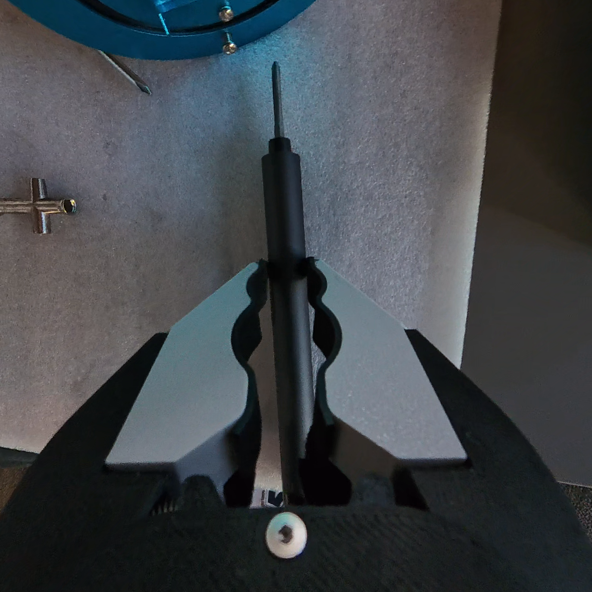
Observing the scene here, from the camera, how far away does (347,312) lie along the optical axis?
102 mm

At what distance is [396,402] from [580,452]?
0.136 meters

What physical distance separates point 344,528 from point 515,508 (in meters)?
0.029

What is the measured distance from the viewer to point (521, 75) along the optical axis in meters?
0.144

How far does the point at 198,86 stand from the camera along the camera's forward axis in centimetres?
15.7

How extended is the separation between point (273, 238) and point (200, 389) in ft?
0.258

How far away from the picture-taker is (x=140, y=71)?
160 millimetres

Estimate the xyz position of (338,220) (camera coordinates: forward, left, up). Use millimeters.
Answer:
(155, -19, 34)

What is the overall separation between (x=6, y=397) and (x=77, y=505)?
17.5 centimetres

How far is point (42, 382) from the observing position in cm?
18.1

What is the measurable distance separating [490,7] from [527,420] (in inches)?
6.86

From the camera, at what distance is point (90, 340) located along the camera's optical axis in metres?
0.175

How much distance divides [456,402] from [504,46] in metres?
0.152

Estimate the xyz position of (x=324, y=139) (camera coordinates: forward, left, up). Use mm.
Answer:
(152, -12, 69)

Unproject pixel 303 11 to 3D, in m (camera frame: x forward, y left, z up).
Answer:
(0.149, -0.003, 0.123)

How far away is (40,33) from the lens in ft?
0.539

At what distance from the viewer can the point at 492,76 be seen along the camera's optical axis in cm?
14.3

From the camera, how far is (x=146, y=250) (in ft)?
0.548
